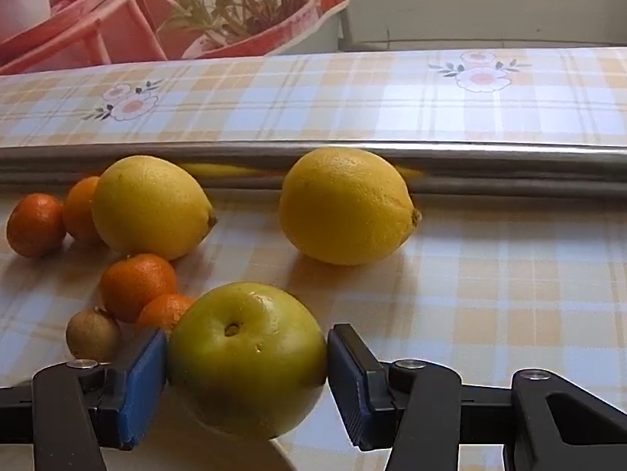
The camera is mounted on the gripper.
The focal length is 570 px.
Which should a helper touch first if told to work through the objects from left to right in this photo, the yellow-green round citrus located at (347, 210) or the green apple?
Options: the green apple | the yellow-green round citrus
the green apple
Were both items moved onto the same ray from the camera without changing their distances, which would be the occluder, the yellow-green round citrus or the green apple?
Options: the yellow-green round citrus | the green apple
the green apple
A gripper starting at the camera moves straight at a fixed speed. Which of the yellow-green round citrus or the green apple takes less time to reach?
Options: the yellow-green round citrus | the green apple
the green apple
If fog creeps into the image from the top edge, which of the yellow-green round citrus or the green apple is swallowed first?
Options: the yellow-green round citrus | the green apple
the yellow-green round citrus
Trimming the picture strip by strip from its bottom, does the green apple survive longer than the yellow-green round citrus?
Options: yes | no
no
